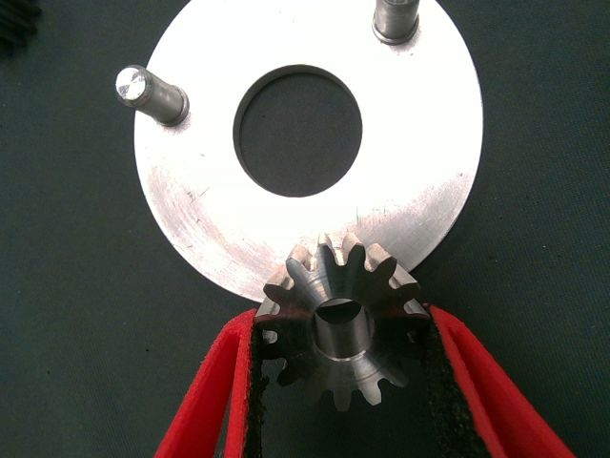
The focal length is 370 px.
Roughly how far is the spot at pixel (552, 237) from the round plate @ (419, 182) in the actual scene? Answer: About 53 mm
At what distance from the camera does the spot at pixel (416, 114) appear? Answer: About 131 mm
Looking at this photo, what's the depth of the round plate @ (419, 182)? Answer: About 132 mm
